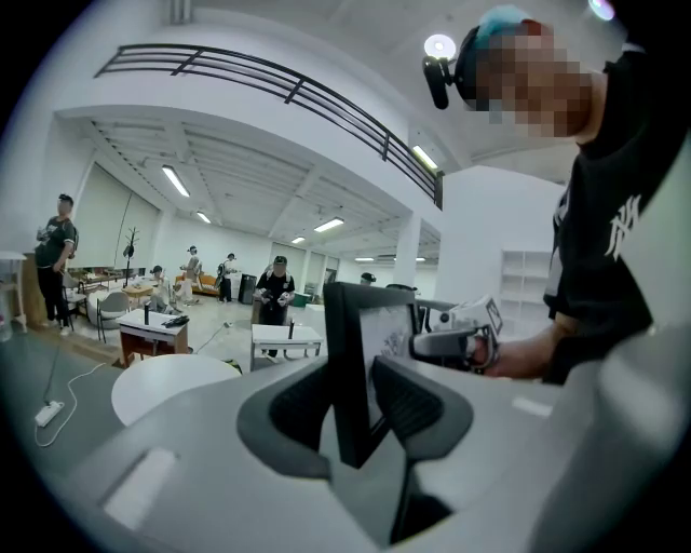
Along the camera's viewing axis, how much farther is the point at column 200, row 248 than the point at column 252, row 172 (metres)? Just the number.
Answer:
2.11
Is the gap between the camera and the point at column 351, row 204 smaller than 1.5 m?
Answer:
no
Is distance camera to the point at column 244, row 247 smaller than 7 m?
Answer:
yes
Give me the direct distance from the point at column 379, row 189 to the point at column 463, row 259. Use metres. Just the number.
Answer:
1.93
